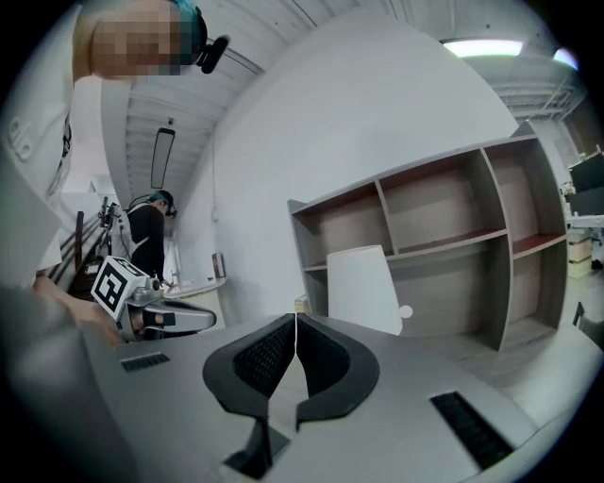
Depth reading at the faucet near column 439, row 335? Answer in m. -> I don't see a faucet.
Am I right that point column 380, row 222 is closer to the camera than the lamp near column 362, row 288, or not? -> nope
